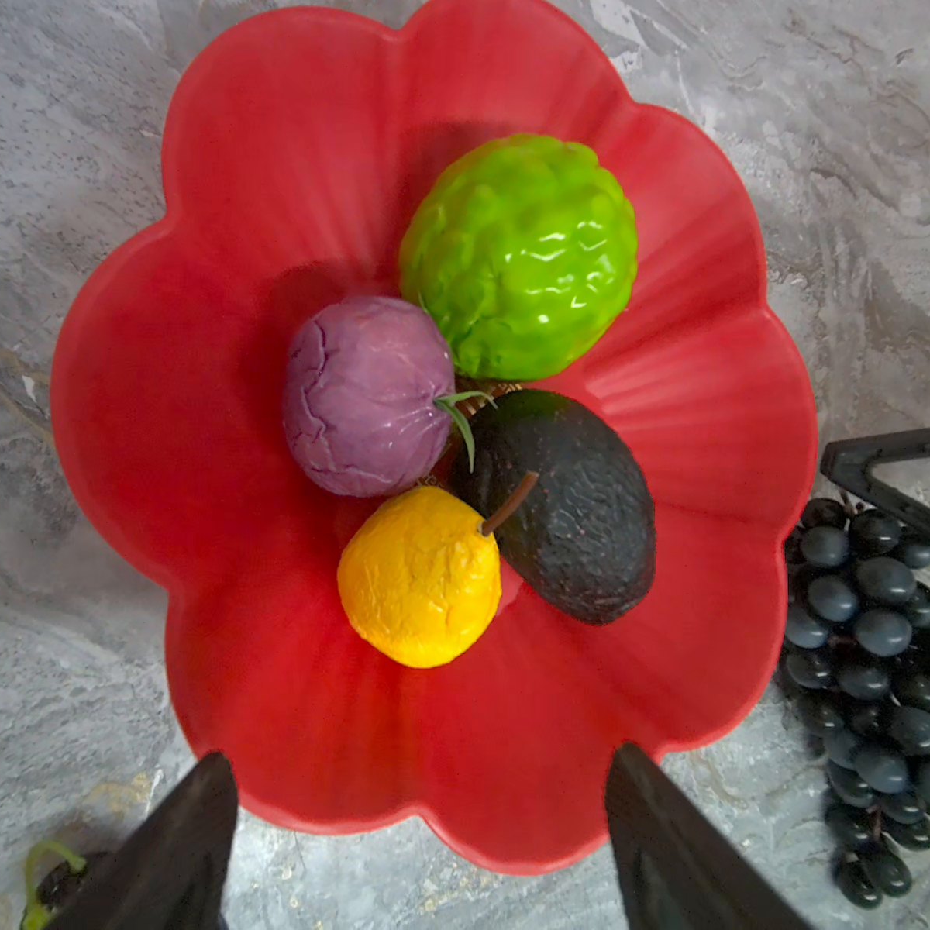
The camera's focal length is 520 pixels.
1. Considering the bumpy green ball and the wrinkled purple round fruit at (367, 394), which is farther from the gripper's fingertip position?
bumpy green ball
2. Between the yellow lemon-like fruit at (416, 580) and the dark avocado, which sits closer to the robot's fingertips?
yellow lemon-like fruit
